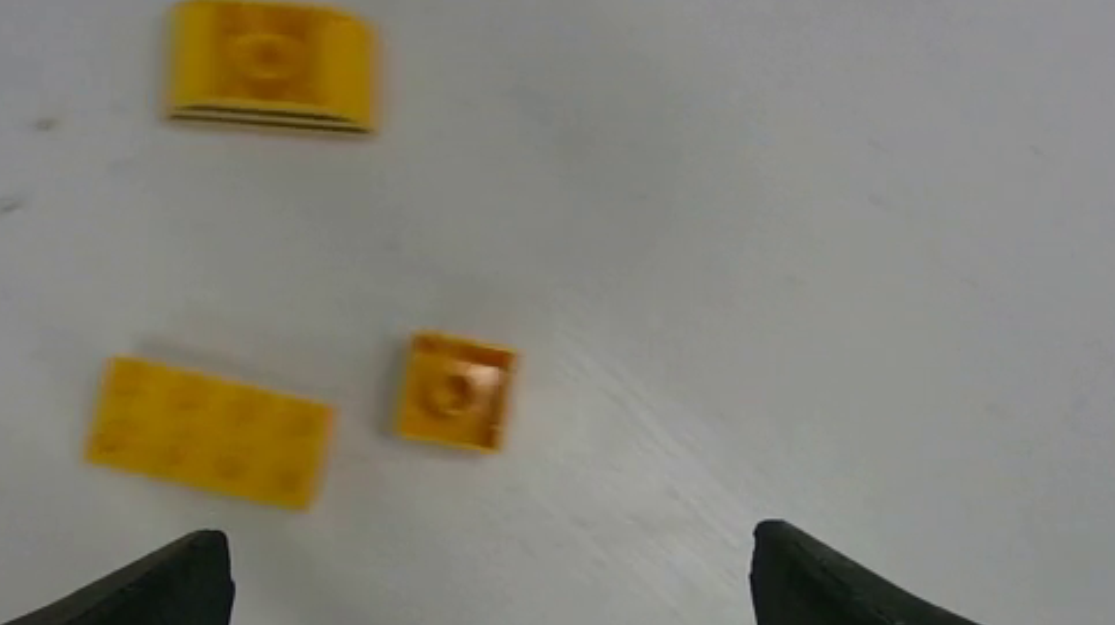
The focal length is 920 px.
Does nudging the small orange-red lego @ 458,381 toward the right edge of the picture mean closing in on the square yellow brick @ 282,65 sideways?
No
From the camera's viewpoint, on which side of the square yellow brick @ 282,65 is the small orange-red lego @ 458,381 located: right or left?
Right
